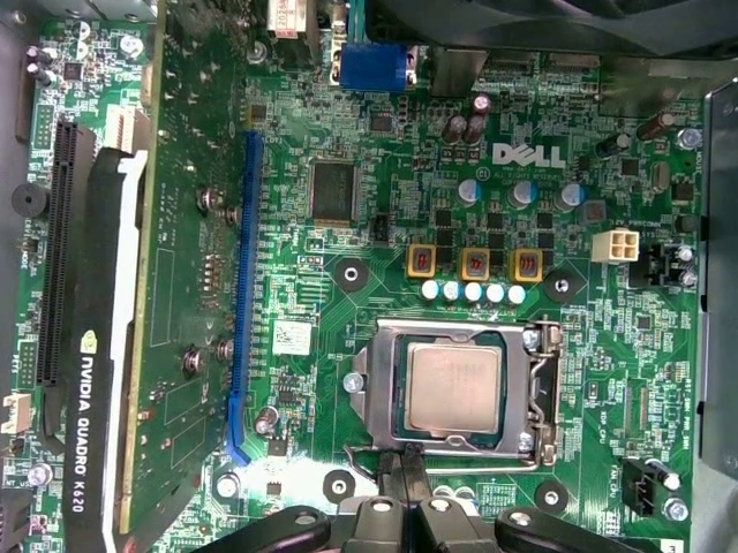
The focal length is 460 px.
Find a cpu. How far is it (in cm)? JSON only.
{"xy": [452, 388], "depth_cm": 15.6}
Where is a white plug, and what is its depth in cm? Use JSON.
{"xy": [623, 243], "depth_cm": 15.1}
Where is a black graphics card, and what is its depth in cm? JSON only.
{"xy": [88, 345], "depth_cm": 9.2}
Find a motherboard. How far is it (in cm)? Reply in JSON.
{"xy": [347, 150], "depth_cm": 16.4}
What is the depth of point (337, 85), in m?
0.17
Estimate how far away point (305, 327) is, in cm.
16.2
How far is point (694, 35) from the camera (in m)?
0.11
